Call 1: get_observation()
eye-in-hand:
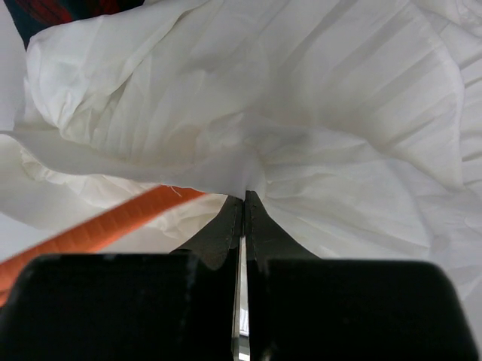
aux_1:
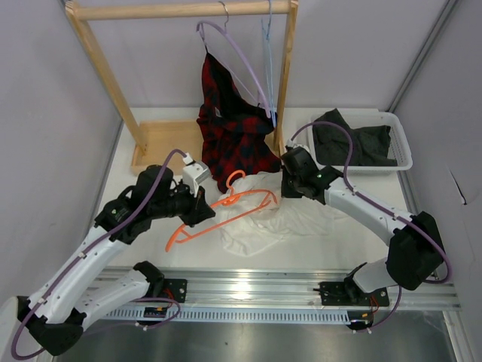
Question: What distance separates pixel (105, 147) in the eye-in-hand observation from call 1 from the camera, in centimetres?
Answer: I'd estimate 17.8 cm.

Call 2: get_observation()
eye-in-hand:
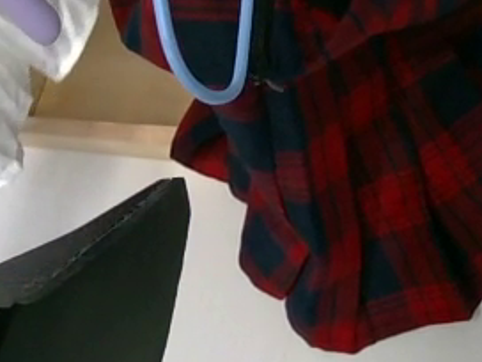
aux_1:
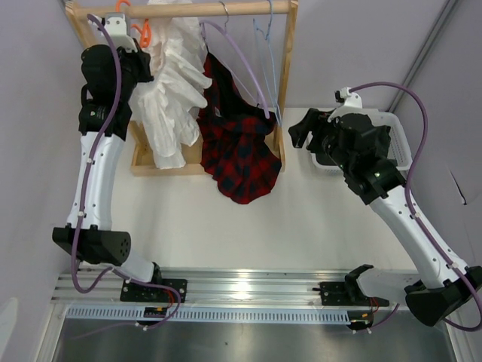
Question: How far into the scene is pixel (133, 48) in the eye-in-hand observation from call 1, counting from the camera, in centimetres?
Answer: The camera is 15.8 cm from pixel (133, 48) in the eye-in-hand observation from call 1.

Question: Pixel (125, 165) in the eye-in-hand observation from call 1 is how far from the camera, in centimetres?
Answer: I'd say 17.9 cm.

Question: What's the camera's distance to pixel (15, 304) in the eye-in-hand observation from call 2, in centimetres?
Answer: Maybe 8.6 cm.

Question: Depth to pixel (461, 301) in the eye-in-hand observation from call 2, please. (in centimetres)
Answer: I'd estimate 45.0 cm.

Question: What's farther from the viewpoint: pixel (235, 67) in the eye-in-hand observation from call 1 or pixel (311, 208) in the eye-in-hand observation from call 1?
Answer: Pixel (311, 208) in the eye-in-hand observation from call 1 is deeper.

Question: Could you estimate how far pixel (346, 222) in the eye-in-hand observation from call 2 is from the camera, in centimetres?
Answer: 43.1 cm, roughly.

